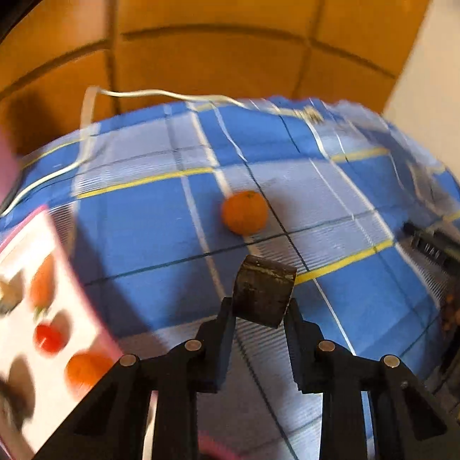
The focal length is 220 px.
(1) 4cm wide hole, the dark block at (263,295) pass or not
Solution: Yes.
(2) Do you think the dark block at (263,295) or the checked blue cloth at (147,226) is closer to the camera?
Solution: The dark block.
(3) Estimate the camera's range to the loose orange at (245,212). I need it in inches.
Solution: 7in.
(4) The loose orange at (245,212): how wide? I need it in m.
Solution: 0.04m.
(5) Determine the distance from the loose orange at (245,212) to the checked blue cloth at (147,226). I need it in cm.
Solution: 9cm.
